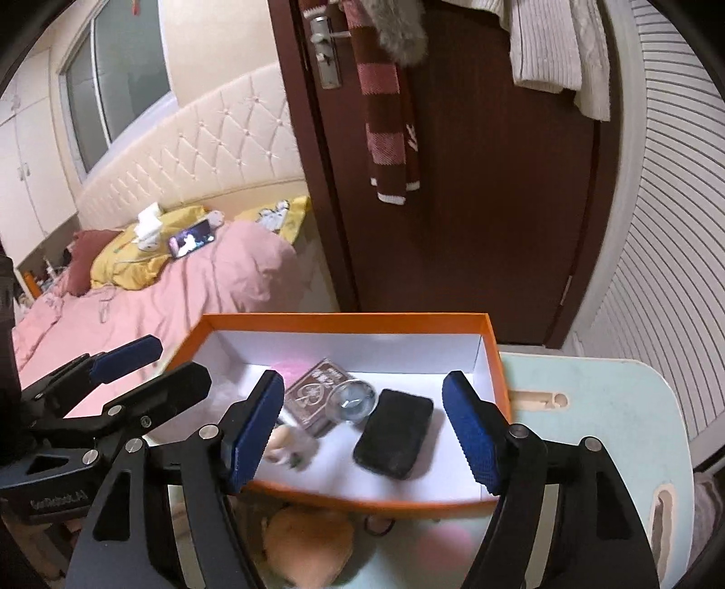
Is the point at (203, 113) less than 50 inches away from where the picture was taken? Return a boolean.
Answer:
true
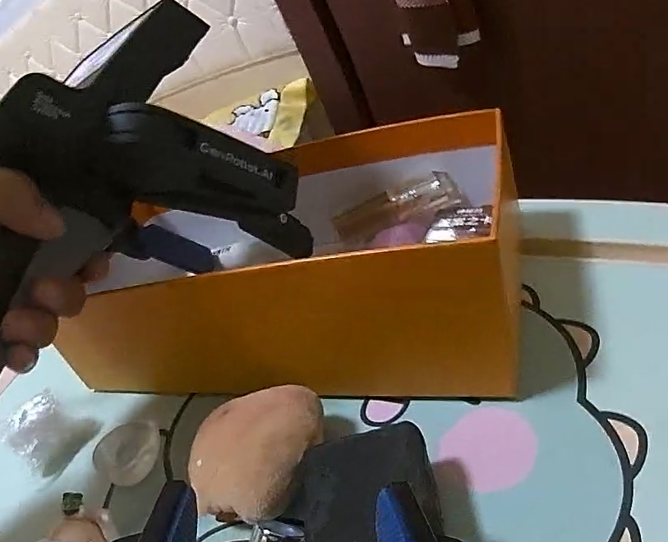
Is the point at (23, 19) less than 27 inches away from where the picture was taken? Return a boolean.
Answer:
false
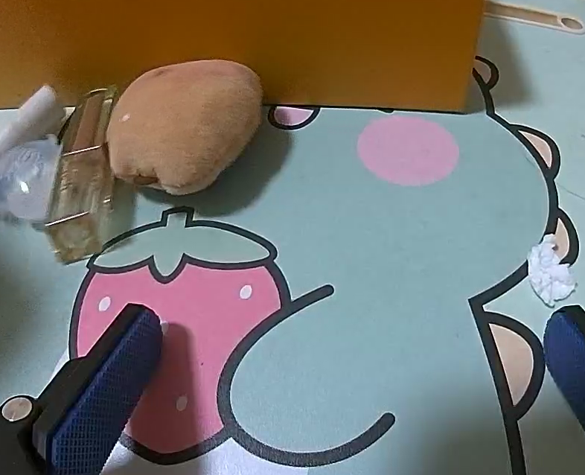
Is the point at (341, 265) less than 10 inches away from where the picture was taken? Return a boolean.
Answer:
true
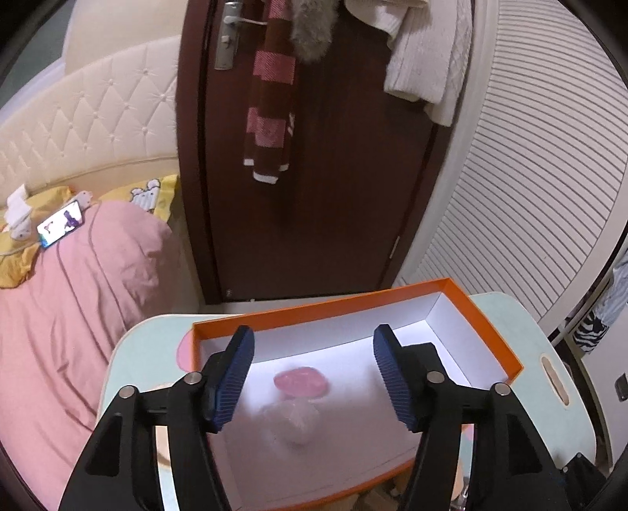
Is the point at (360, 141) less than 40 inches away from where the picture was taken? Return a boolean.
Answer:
true
